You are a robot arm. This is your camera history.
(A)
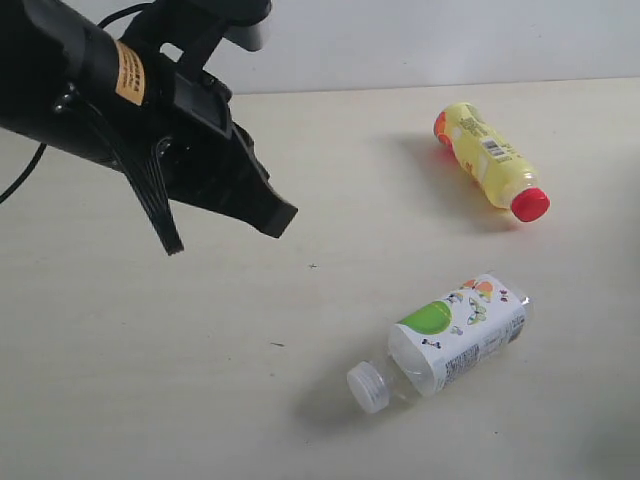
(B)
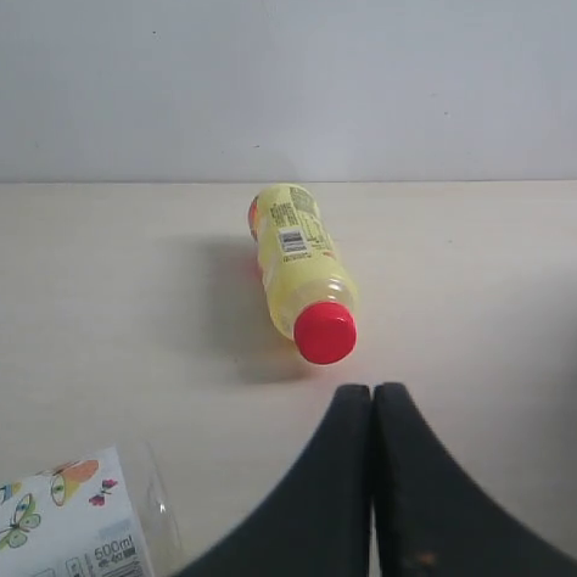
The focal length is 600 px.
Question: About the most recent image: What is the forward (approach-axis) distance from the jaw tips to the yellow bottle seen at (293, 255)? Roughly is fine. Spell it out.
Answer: Twelve inches

